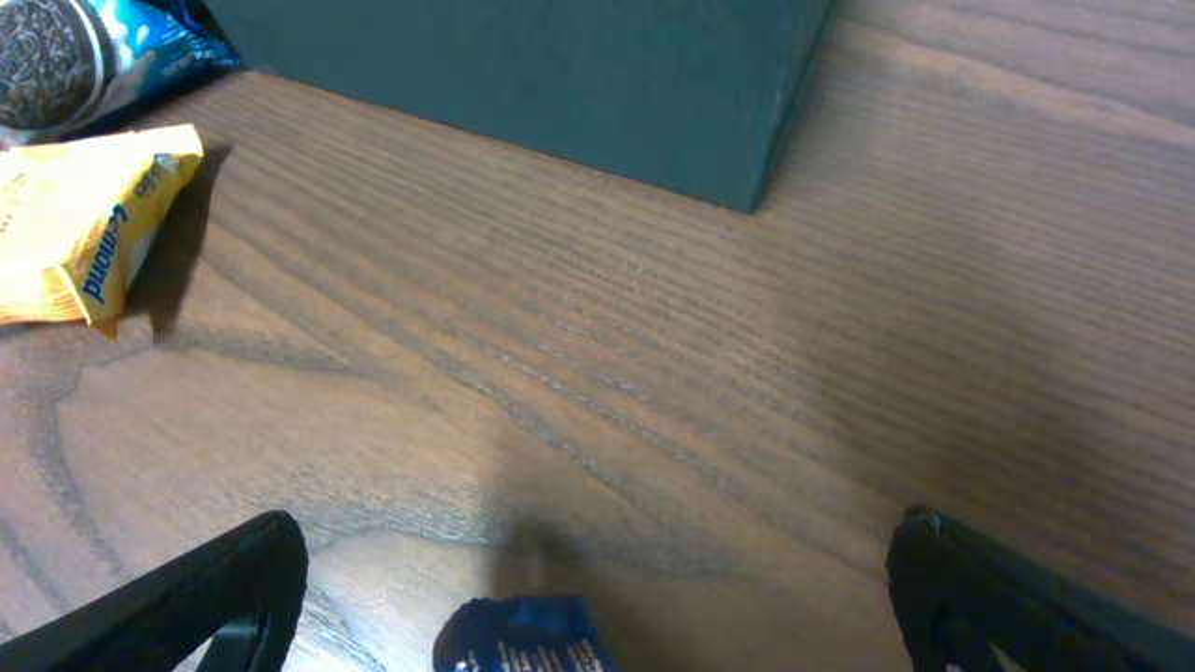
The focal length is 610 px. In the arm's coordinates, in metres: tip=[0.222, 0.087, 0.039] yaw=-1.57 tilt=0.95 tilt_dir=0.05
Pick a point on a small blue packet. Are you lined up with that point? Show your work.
Small blue packet: pixel (520, 633)
Spot straight below the gripper: (606, 594)
Gap right in the picture: about -0.016 m
Gap up in the picture: about -0.009 m
Picture right, in the arm's axes = (cos(yaw), sin(yaw)) = (cos(-1.57), sin(-1.57)) = (0.001, -1.000)
Picture up, in the arm's axes = (-sin(yaw), cos(yaw)) = (1.000, 0.001)
Move = gap right * picture right + gap up * picture up = -0.016 * (0.001, -1.000) + (-0.009) * (1.000, 0.001) = (-0.009, 0.016) m
Target = tip + move = (0.222, 0.087) + (-0.009, 0.016) = (0.213, 0.103) m
Distance to move = sqrt((-0.009)^2 + 0.016^2) = 0.018 m
Lined up (within 0.02 m)? 0.018 < 0.02, so yes
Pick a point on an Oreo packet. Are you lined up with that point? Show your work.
Oreo packet: pixel (98, 55)
Spot straight below the gripper: (606, 594)
Gap right in the picture: about -0.169 m
Gap up in the picture: about 0.163 m
Picture right, in the arm's axes = (cos(yaw), sin(yaw)) = (cos(-1.57), sin(-1.57)) = (0.001, -1.000)
Picture up, in the arm's axes = (-sin(yaw), cos(yaw)) = (1.000, 0.001)
Move = gap right * picture right + gap up * picture up = -0.169 * (0.001, -1.000) + 0.163 * (1.000, 0.001) = (0.163, 0.169) m
Target = tip + move = (0.222, 0.087) + (0.163, 0.169) = (0.385, 0.256) m
Distance to move = sqrt(0.163^2 + 0.169^2) = 0.235 m
Lined up (within 0.02 m)? 0.235 >= 0.02, so no
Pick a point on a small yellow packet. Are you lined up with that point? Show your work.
Small yellow packet: pixel (88, 189)
Spot straight below the gripper: (606, 594)
Gap right in the picture: about -0.150 m
Gap up in the picture: about 0.106 m
Picture right, in the arm's axes = (cos(yaw), sin(yaw)) = (cos(-1.57), sin(-1.57)) = (0.001, -1.000)
Picture up, in the arm's axes = (-sin(yaw), cos(yaw)) = (1.000, 0.001)
Move = gap right * picture right + gap up * picture up = -0.150 * (0.001, -1.000) + 0.106 * (1.000, 0.001) = (0.106, 0.150) m
Target = tip + move = (0.222, 0.087) + (0.106, 0.150) = (0.328, 0.237) m
Distance to move = sqrt(0.106^2 + 0.150^2) = 0.184 m
Lined up (within 0.02 m)? 0.184 >= 0.02, so no
